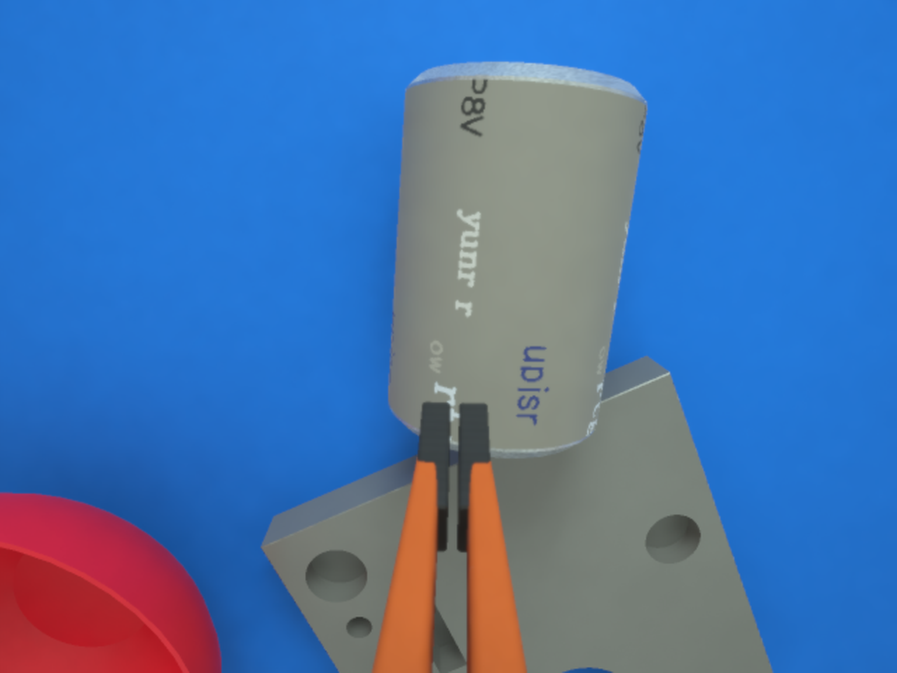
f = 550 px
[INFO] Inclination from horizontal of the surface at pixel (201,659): 86°
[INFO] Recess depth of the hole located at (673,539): 1 cm
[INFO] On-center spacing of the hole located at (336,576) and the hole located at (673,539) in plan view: 14 cm
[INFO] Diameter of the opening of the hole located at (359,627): 1 cm
